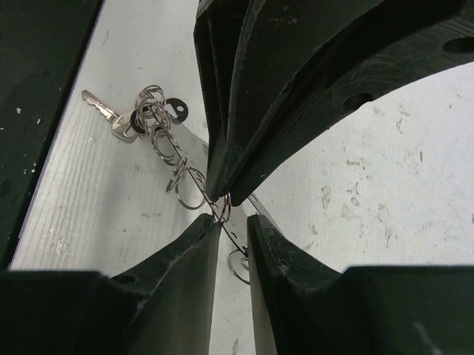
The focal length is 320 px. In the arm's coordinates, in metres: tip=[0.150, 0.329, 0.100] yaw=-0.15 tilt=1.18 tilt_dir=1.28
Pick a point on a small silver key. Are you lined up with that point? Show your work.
Small silver key: pixel (124, 132)
Going straight down, the gripper lands at: (188, 237)
Gap right in the picture: about -0.053 m
Gap up in the picture: about 0.078 m
Picture right, in the arm's axes = (cos(yaw), sin(yaw)) = (cos(-0.15), sin(-0.15)) = (0.989, -0.149)
Picture up, in the arm's axes = (-sin(yaw), cos(yaw)) = (0.149, 0.989)
Move = gap right * picture right + gap up * picture up = -0.053 * (0.989, -0.149) + 0.078 * (0.149, 0.989) = (-0.041, 0.085) m
Target = tip + move = (0.150, 0.329) + (-0.041, 0.085) = (0.109, 0.414) m
Distance to move = sqrt((-0.041)^2 + 0.085^2) = 0.094 m
Lined up (within 0.02 m)? 0.094 >= 0.02, so no
